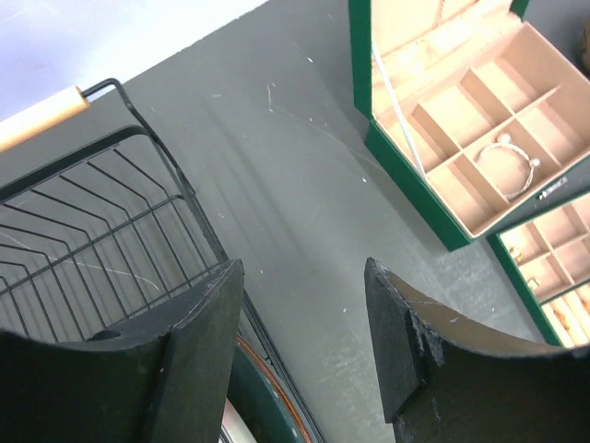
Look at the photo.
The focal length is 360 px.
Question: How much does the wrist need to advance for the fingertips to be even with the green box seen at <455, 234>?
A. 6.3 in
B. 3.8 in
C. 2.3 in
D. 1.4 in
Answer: A

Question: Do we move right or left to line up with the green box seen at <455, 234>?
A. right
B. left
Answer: A

